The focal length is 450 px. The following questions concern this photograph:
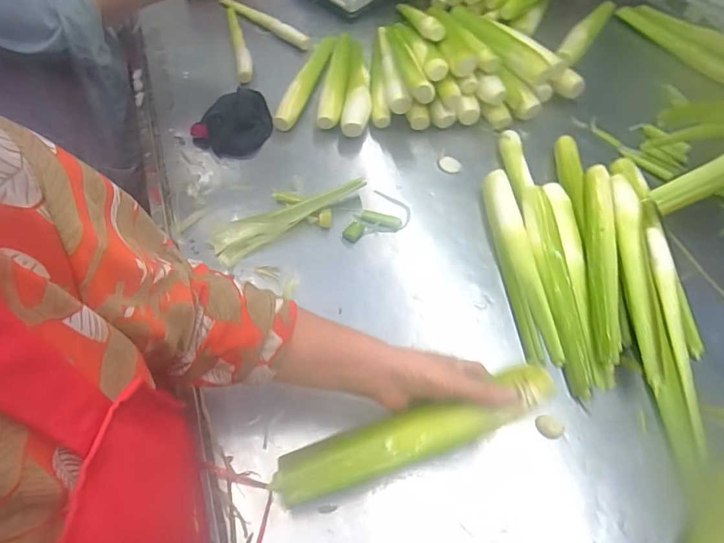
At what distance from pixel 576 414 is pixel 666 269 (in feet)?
0.750

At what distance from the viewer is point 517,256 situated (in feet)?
1.994

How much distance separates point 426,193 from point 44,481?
0.603 m

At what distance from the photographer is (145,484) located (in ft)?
0.700

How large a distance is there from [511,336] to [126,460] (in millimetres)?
479

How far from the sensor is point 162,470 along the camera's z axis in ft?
0.755

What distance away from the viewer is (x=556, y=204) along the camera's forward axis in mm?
646

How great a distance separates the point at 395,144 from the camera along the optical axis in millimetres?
745

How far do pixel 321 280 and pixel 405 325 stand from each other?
0.122 metres

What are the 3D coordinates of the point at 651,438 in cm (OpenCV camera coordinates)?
(31.9, 18.5, 53.5)

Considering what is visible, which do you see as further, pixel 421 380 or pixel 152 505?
pixel 421 380

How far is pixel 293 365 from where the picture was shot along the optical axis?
38.7cm

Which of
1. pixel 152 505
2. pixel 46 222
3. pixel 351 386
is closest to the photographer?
pixel 46 222

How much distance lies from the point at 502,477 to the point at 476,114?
0.537m

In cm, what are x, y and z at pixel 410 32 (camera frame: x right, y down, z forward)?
(8.2, -41.5, 79.1)

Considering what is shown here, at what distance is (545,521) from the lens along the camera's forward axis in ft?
1.555

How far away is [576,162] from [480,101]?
0.576 ft

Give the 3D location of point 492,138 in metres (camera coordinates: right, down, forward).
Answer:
(0.207, -0.215, 0.748)

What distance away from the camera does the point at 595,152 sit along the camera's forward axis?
76.1cm

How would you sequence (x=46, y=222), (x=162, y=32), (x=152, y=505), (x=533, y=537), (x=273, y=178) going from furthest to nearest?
(x=162, y=32) > (x=273, y=178) > (x=533, y=537) > (x=152, y=505) > (x=46, y=222)

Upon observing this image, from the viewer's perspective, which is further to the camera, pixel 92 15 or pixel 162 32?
pixel 162 32

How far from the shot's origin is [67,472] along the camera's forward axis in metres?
0.182

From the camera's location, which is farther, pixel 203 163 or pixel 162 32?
pixel 162 32
